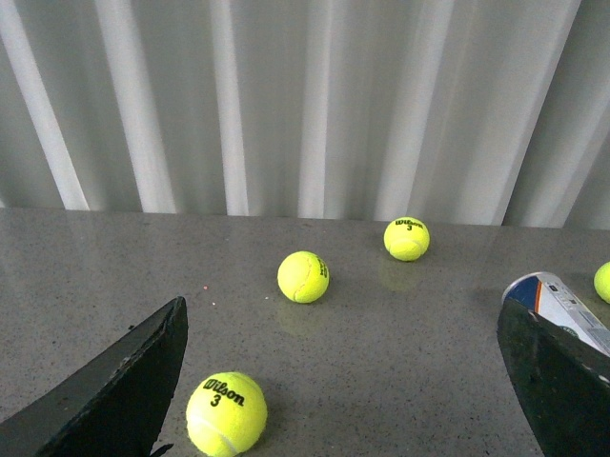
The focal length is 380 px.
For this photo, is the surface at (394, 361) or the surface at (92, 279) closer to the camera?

The closer one is the surface at (394, 361).

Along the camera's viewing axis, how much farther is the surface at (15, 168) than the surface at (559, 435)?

The gap is 602 millimetres.

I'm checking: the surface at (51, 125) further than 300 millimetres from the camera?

yes

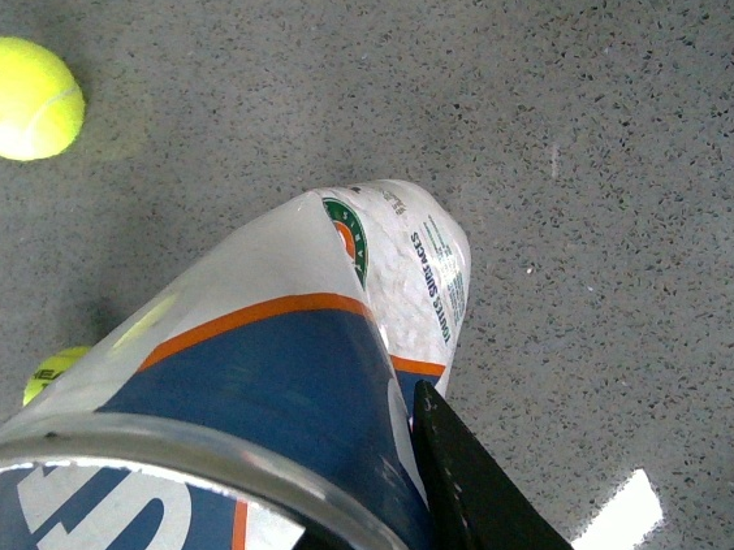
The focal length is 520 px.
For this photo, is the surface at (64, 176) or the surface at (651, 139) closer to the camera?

The closer one is the surface at (651, 139).

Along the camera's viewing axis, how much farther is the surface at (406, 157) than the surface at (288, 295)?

The gap is 198 millimetres.

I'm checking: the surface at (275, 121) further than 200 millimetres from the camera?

yes

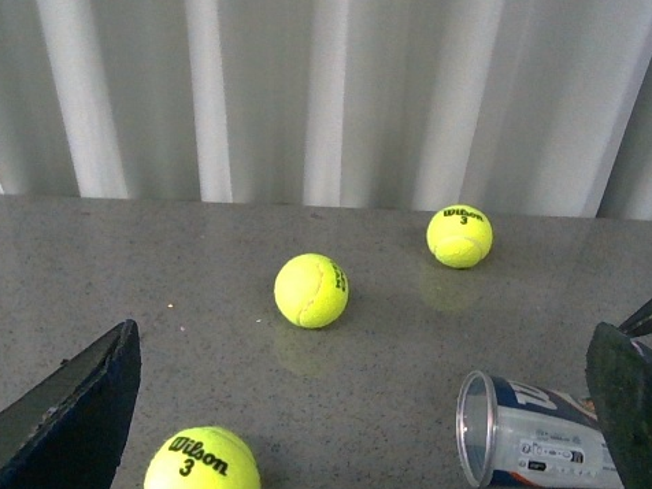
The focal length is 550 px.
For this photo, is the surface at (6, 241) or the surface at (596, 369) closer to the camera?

The closer one is the surface at (596, 369).

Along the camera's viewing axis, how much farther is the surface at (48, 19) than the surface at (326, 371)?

The gap is 90 millimetres.

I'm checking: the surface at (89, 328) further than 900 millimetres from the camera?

no

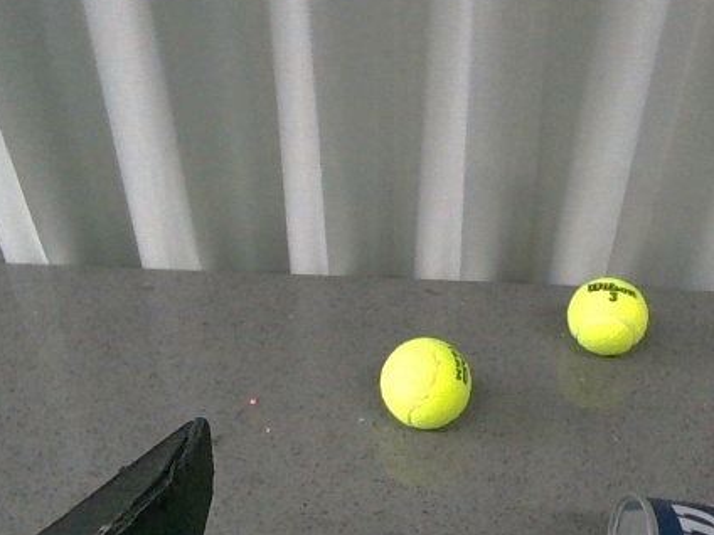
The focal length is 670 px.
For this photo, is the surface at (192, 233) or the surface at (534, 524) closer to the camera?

The closer one is the surface at (534, 524).

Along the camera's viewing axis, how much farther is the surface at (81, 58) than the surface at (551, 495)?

The gap is 203 millimetres.

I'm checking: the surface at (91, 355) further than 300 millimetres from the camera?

yes

